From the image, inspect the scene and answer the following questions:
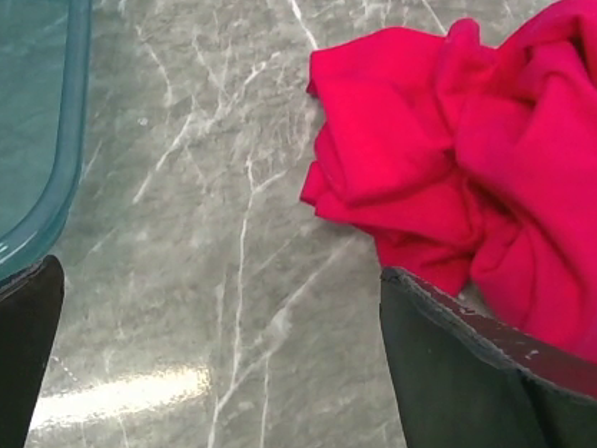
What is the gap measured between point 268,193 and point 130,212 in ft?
0.32

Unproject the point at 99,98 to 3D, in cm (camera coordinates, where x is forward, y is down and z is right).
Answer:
(41.2, -9.6, -15.2)

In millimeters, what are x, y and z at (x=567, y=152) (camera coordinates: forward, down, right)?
(315, -39, 144)

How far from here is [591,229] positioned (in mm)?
310

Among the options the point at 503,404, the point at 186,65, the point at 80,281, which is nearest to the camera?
the point at 503,404

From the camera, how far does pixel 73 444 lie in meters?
0.32

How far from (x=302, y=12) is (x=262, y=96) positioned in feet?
0.30

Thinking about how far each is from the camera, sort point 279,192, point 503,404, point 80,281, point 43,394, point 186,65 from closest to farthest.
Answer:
point 503,404 → point 43,394 → point 80,281 → point 279,192 → point 186,65

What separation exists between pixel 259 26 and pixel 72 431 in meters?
0.33

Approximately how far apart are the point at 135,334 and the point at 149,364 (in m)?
0.02

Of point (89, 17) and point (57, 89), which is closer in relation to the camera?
point (89, 17)

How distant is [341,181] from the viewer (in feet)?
1.20

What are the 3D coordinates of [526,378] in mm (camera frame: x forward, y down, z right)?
(81, 21, 31)

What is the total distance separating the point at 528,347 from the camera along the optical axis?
0.10 metres

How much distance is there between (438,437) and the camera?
11.0cm

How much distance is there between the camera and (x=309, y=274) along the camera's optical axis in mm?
377

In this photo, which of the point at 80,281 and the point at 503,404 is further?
the point at 80,281

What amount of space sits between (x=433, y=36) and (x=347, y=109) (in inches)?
4.00

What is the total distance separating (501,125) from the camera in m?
0.34

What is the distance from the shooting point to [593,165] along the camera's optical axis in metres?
0.32

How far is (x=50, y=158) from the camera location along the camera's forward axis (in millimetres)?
389

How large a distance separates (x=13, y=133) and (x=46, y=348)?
0.32 meters

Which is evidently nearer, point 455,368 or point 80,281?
point 455,368
